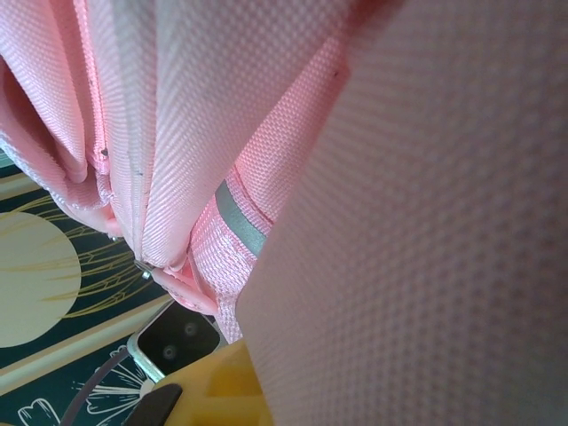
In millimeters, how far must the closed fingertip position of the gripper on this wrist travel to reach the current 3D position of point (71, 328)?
732

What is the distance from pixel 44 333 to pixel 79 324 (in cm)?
6.0

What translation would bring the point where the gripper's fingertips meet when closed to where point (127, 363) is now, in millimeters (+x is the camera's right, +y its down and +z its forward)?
(-306, 251, 584)

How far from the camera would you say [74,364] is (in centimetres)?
65.6

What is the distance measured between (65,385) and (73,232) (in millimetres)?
290

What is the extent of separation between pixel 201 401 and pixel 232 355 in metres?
0.015

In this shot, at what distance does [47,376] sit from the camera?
640 millimetres

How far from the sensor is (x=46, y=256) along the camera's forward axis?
0.693m

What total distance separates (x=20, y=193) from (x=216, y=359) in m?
0.827

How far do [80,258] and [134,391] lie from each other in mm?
284

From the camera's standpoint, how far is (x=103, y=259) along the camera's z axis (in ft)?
2.351

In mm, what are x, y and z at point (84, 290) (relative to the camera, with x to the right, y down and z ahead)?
(-397, 147, 694)

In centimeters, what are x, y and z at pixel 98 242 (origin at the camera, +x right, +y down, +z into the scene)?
(-38.5, 5.4, 72.2)

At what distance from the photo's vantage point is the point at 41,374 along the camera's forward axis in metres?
0.639

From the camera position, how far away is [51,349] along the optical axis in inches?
25.74

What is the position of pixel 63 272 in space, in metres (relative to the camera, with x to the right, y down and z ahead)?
(-0.439, 0.112, 0.693)

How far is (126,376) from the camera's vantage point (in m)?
0.670

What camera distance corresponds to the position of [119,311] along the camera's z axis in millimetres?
699

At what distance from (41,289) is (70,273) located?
5.7cm

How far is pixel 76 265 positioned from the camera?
2.302ft
